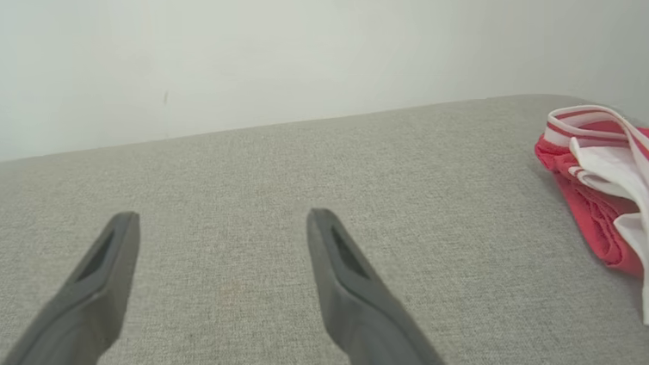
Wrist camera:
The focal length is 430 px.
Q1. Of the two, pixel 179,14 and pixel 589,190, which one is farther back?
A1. Pixel 179,14.

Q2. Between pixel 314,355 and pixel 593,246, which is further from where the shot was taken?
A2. Pixel 593,246.

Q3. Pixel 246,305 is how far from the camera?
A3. 216 millimeters.

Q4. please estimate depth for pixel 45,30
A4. 502 millimeters.

